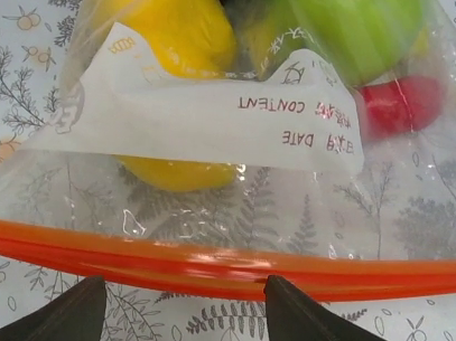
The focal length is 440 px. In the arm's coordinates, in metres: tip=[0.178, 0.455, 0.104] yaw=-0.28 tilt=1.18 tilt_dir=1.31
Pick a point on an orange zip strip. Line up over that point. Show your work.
Orange zip strip: pixel (205, 271)
Where the gripper would land: (190, 317)
Gap right in the image ≈ 0.008 m
Gap up in the image ≈ 0.012 m
Image right, in the arm's axes = (cos(yaw), sin(yaw)) = (cos(-0.28), sin(-0.28)) = (0.961, -0.276)
Image up, in the arm's axes = (-sin(yaw), cos(yaw)) = (0.276, 0.961)
Move = gap right × image right + gap up × image up = 0.008 × (0.961, -0.276) + 0.012 × (0.276, 0.961) = (0.011, 0.009) m
New position = tip + move = (0.178, 0.455) + (0.011, 0.009) = (0.189, 0.464) m
Length of the move = √(0.011² + 0.009²) = 0.014 m
Lined up before moving (within 0.02 m)? 0.014 < 0.02, so yes
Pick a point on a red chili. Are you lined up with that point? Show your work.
Red chili: pixel (405, 105)
Where the gripper would land: (190, 317)
Gap right in the image ≈ 0.114 m
Gap up in the image ≈ 0.107 m
Image right, in the arm's axes = (cos(yaw), sin(yaw)) = (cos(-0.28), sin(-0.28)) = (0.961, -0.276)
Image up, in the arm's axes = (-sin(yaw), cos(yaw)) = (0.276, 0.961)
Move = gap right × image right + gap up × image up = 0.114 × (0.961, -0.276) + 0.107 × (0.276, 0.961) = (0.139, 0.071) m
New position = tip + move = (0.178, 0.455) + (0.139, 0.071) = (0.317, 0.526) m
Length of the move = √(0.139² + 0.071²) = 0.156 m
Lined up (within 0.02 m)? 0.156 ≥ 0.02, so no
